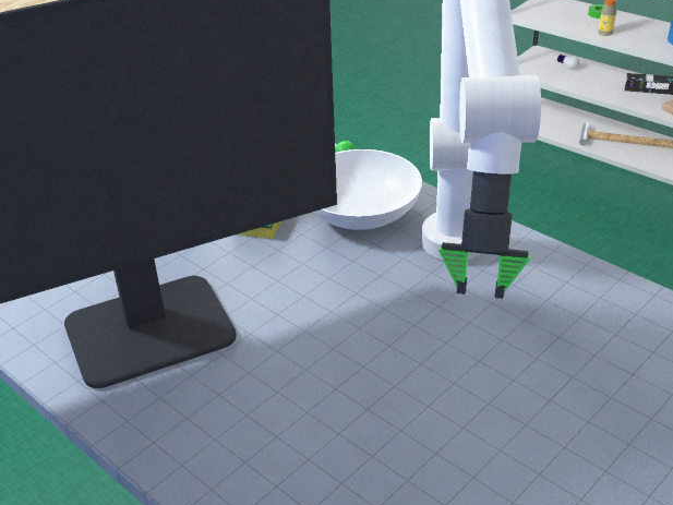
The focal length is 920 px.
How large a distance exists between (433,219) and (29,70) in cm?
67.0

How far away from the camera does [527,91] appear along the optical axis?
3.370 feet

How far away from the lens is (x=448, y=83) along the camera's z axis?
4.227 feet

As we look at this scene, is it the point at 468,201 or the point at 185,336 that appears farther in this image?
the point at 468,201

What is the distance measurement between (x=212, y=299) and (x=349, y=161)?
1.256 ft

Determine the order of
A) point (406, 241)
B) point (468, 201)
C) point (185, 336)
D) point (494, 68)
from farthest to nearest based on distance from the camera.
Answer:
point (406, 241) > point (468, 201) > point (185, 336) > point (494, 68)

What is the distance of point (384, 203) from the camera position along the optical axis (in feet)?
5.05

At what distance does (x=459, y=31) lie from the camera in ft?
4.11

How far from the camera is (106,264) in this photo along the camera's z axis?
3.969 ft

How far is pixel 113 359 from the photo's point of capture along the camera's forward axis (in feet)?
4.10

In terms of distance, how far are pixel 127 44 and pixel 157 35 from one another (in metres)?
0.04

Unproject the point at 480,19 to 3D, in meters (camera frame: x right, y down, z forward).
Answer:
(0.167, -0.272, 1.082)

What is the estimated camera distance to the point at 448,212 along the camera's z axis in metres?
1.38

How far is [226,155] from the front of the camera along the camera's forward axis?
3.933ft

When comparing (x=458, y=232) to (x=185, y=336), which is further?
(x=458, y=232)

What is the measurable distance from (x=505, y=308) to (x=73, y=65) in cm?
68.0

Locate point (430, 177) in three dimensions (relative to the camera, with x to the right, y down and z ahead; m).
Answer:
(0.300, -0.241, 2.961)
